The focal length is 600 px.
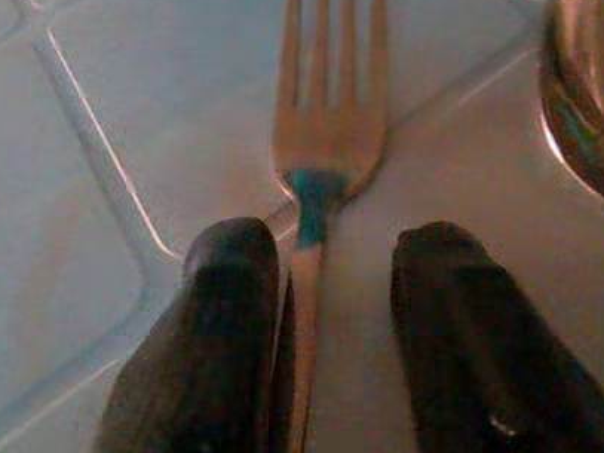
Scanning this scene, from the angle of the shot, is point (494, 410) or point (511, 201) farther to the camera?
point (511, 201)

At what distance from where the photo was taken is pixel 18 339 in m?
0.10

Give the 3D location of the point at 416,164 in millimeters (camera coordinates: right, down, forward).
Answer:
(22, -12, 118)

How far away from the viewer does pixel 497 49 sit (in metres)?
0.13

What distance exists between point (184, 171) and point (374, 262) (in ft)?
0.14

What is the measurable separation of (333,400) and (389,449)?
0.01 m

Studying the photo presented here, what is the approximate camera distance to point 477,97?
12.3 cm

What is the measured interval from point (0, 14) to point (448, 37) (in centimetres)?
12.1

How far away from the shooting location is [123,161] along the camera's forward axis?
0.12 m

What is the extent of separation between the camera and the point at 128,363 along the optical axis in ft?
0.29

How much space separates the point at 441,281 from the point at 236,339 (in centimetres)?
3.0

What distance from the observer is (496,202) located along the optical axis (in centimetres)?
11.4

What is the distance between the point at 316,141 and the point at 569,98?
0.05 m

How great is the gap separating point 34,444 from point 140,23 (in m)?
0.10

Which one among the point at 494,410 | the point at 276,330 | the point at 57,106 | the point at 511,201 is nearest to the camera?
the point at 494,410

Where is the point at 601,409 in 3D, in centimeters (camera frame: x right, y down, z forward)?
(3.2, 1.9, 6.5)

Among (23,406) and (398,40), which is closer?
(23,406)

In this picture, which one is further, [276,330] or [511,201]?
[511,201]

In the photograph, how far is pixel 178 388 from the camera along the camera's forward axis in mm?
62

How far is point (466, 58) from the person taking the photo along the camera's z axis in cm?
12.7

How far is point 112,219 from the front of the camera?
4.56 inches

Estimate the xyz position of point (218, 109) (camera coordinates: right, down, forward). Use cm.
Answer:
(-1.8, -2.5, 12.7)

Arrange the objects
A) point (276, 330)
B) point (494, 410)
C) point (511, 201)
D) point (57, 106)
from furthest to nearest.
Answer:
point (57, 106) → point (511, 201) → point (276, 330) → point (494, 410)
